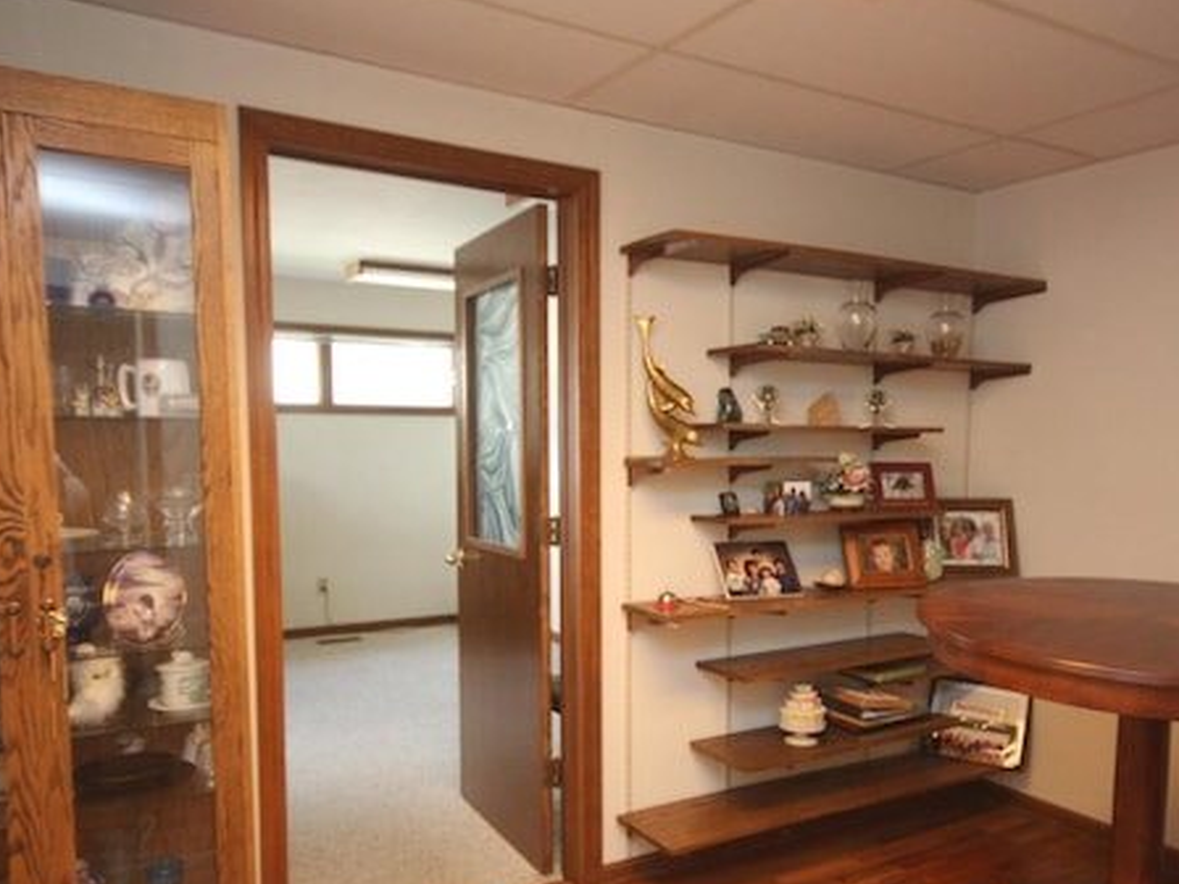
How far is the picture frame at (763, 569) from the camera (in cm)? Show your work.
Edge pixels: (718, 569), (796, 567)
Physical size ≈ 26.2 cm
Size in pixels = √((796 − 718)² + (569 − 567)²) = 78 px
Focal length ≈ 900 px
Distance from the camera = focal length × physical size / size in pixels = 900 × 26.2 / 78 = 302.3 cm
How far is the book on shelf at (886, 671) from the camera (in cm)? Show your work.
Edge pixels: (841, 675), (931, 659)
Physical size ≈ 33.2 cm
Size in pixels = √((931 − 841)² + (675 − 659)²) = 91 px
Distance from the camera = focal length × physical size / size in pixels = 900 × 33.2 / 91 = 328.4 cm
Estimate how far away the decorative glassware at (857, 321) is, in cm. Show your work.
Edge pixels: (856, 284), (856, 350)
Physical size ≈ 23.4 cm
Size in pixels = 350 − 284 = 66 px
Distance from the camera = focal length × physical size / size in pixels = 900 × 23.4 / 66 = 319.1 cm
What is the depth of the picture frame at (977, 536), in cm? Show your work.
Edge pixels: (938, 536), (1016, 536)
Physical size ≈ 30.7 cm
Size in pixels = 1016 − 938 = 78 px
Distance from the camera = focal length × physical size / size in pixels = 900 × 30.7 / 78 = 354.2 cm
